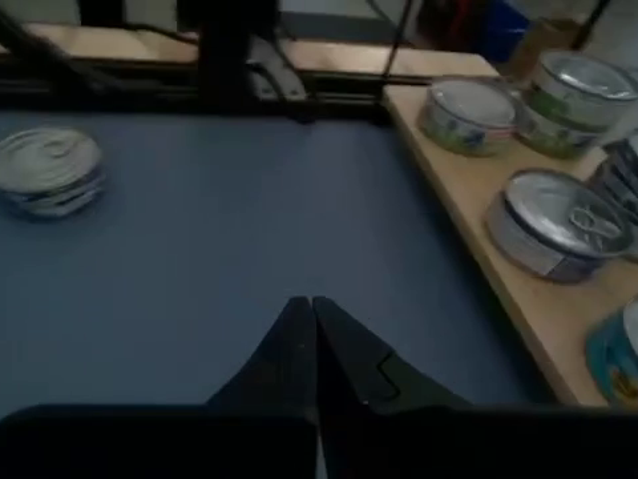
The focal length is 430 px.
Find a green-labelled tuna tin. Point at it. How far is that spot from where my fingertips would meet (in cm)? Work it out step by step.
Where the fingertips would meet: at (307, 316), depth ≈ 10.9 cm
Green-labelled tuna tin: at (467, 119), depth ≈ 36.1 cm
Ahead = object depth - fingertip depth = 36.1 - 10.9 = 25.2 cm
Right of the fingertips ≈ 15.9 cm
Down from the fingertips ≈ -12.2 cm
Straight-line distance = √(ahead² + right² + down²) = √(25.2² + 15.9² + (-12.2)²) = 32.2 cm
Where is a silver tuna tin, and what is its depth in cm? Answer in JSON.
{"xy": [558, 230], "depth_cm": 27.9}
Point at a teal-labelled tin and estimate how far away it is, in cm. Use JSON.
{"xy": [632, 390], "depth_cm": 22.3}
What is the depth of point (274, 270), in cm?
32.2
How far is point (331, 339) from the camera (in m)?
0.080
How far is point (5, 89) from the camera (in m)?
0.404
